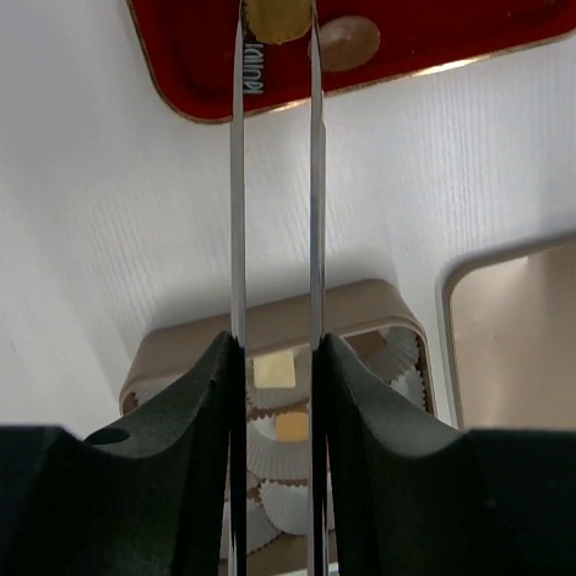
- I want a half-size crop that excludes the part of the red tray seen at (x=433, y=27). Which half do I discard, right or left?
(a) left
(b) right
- (b)
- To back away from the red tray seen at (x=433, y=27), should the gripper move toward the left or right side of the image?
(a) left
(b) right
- (a)
